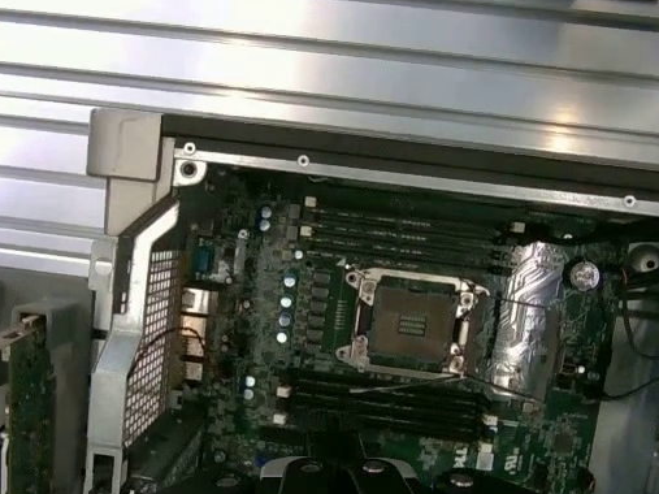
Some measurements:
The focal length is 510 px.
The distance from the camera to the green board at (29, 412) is 0.34 metres.
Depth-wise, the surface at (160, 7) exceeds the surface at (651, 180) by 0.17 metres.
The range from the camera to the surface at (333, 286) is 0.37 metres.
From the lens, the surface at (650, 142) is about 0.38 metres away.
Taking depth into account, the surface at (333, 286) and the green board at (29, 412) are 0.23 metres apart.
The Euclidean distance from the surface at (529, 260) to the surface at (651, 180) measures 0.15 metres.
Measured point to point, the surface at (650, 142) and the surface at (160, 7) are 0.38 metres apart.
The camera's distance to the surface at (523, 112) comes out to 0.39 metres.
